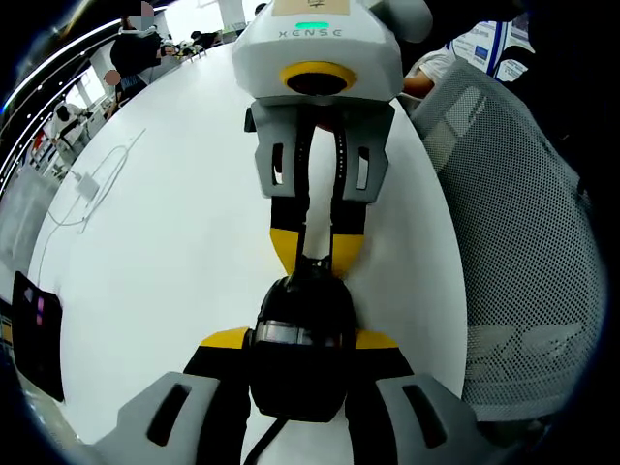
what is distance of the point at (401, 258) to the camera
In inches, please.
Approximately 6.9 inches.
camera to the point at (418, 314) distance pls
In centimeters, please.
Estimated at 15.0 centimeters.
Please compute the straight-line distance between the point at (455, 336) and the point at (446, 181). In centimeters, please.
About 19.7 centimeters.
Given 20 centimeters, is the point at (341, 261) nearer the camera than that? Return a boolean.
True
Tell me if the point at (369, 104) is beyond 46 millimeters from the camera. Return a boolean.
True
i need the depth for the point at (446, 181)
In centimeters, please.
22.5 centimeters, roughly.
